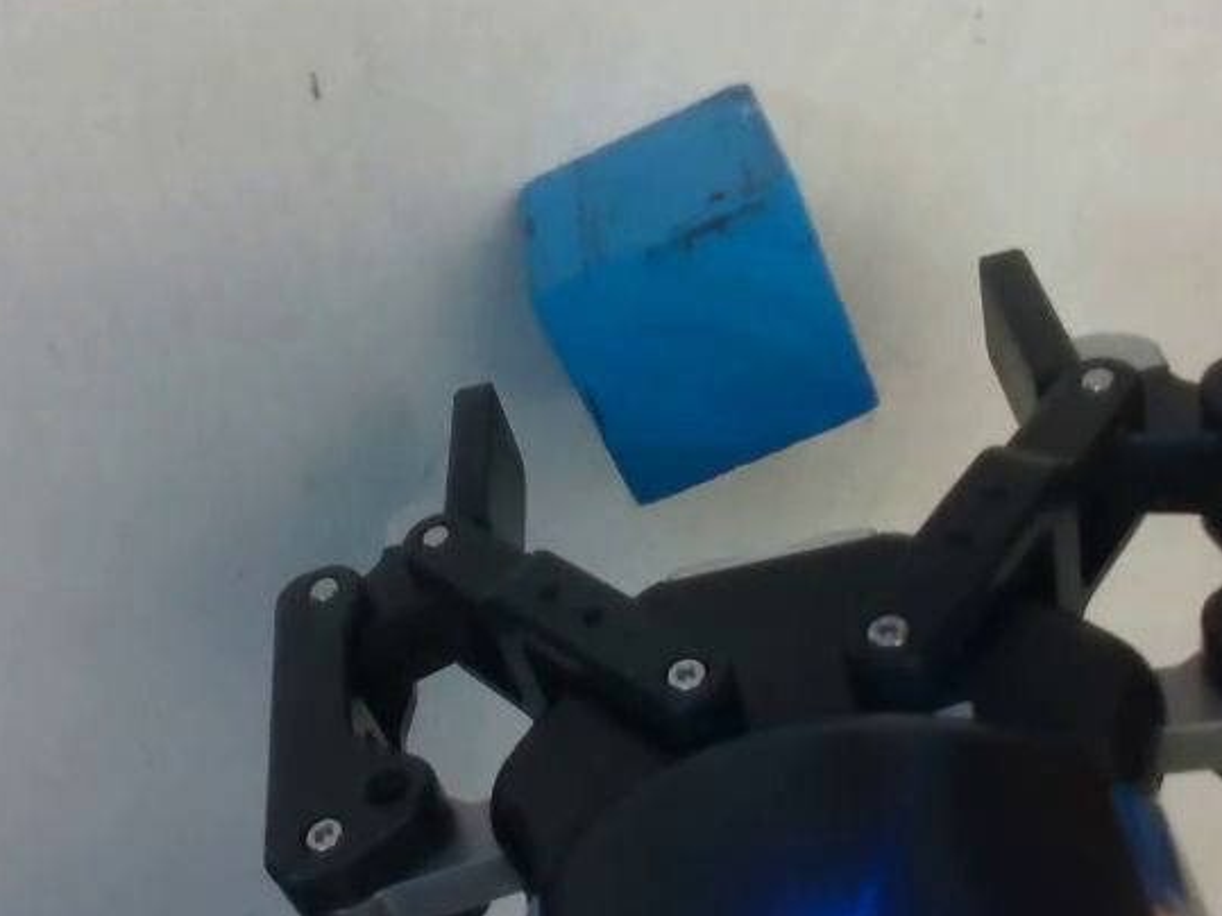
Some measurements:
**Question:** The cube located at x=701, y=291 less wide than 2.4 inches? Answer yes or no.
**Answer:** Yes.

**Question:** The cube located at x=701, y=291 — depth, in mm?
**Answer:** Approx. 233 millimeters.

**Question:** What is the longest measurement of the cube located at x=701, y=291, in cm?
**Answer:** Approx. 6.8 centimeters.

